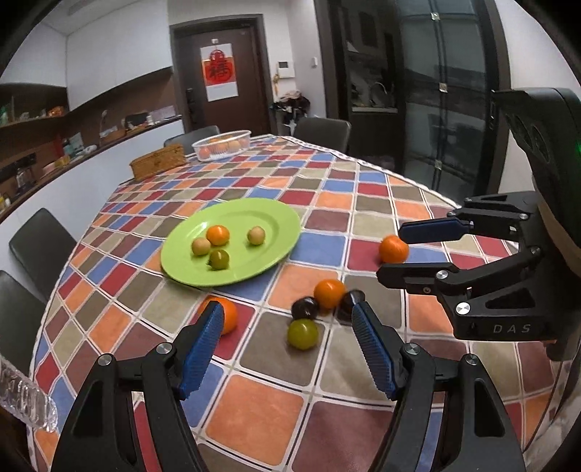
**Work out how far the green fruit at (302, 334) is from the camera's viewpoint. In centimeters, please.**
18.3

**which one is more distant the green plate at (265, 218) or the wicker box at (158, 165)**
wicker box

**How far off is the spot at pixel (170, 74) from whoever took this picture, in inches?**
55.8

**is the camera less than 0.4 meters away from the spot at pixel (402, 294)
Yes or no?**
yes

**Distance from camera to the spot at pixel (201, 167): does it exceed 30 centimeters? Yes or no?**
yes

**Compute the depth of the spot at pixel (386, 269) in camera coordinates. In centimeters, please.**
13.5

